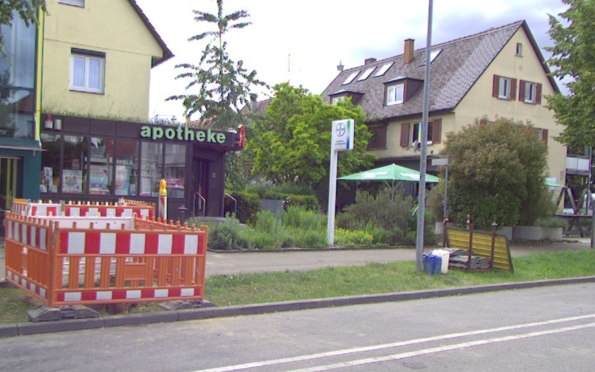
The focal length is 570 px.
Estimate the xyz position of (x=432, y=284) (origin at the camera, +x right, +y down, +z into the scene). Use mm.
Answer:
(2336, 1686, 10481)

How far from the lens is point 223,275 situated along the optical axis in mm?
9845

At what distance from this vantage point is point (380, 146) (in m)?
37.7

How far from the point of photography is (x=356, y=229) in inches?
672

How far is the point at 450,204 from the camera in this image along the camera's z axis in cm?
2253

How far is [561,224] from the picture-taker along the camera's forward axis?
2980cm

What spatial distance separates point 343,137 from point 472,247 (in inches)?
189

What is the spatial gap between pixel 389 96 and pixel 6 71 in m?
26.7

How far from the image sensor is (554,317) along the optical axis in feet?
27.9

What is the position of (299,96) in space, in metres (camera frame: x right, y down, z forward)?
(0.01, -5.05, 34.30)

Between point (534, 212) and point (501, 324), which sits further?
point (534, 212)

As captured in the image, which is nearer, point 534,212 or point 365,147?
point 534,212

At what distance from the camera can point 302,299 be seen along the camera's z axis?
333 inches

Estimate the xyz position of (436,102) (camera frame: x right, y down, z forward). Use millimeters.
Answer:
(7660, -4463, 33758)

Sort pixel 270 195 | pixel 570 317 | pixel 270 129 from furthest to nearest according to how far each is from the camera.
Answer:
pixel 270 129, pixel 270 195, pixel 570 317

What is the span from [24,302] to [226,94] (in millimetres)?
21544

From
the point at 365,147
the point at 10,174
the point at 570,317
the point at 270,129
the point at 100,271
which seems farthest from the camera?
the point at 365,147

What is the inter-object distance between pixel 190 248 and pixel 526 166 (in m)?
16.2

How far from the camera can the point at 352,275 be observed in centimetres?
1079

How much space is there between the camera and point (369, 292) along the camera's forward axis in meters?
9.35

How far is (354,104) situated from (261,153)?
23.5 feet

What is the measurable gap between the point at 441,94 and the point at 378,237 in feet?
60.7
